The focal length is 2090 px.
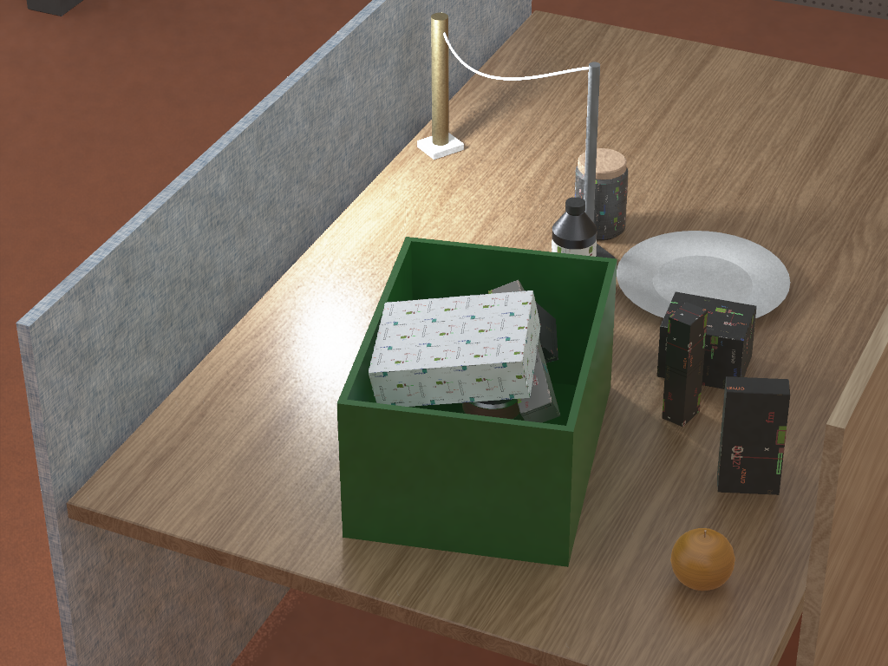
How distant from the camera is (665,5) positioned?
5.485 meters

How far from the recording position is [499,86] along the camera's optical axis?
3768mm

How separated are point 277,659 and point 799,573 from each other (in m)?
1.108

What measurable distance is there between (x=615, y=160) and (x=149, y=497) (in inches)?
37.69

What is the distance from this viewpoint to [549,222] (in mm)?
3385

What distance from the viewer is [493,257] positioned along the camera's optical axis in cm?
291.6

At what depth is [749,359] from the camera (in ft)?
10.028

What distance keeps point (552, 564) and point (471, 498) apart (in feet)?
0.469

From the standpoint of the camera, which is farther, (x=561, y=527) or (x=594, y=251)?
(x=594, y=251)

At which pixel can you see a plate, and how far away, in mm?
(701,270), 3257 mm

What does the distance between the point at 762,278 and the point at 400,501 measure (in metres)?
0.828

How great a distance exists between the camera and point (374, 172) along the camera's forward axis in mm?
3524

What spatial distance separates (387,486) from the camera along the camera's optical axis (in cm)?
267.8

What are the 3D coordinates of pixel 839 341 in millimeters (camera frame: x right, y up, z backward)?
(589, -12, -3106)

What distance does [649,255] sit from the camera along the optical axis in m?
3.282

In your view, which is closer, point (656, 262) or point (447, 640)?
point (656, 262)

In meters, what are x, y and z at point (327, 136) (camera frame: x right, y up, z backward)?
(-0.186, 0.312, -3.319)

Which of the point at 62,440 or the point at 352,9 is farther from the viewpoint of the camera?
the point at 352,9
